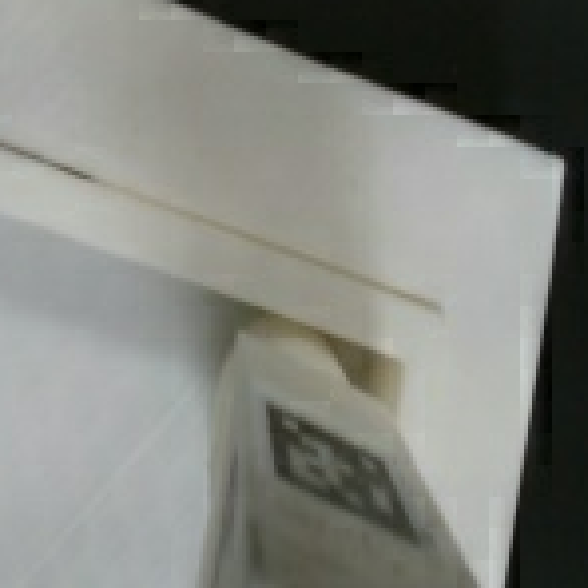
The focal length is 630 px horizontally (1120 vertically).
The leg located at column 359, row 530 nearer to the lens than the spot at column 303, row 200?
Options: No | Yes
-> Yes
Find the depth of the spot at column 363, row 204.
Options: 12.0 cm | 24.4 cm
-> 12.0 cm
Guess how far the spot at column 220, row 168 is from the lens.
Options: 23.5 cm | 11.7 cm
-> 11.7 cm
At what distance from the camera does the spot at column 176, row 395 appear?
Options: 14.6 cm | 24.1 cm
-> 14.6 cm
